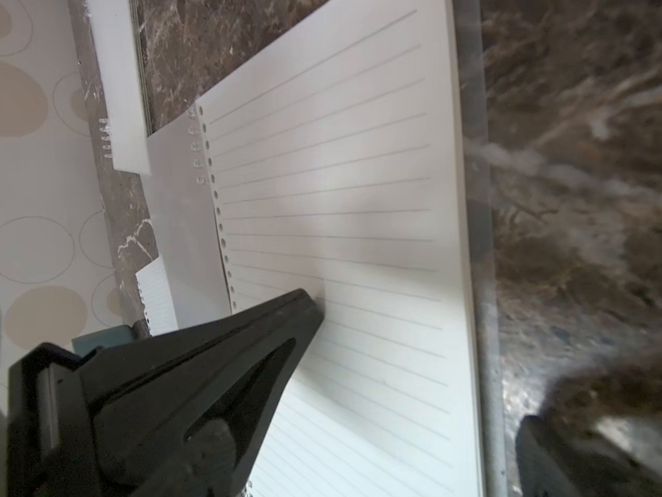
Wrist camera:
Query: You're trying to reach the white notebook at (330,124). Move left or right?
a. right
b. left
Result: b
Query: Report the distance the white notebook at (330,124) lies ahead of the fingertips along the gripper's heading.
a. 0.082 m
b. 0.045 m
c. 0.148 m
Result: a
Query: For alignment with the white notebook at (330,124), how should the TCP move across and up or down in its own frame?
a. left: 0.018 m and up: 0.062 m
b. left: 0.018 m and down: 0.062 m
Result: a
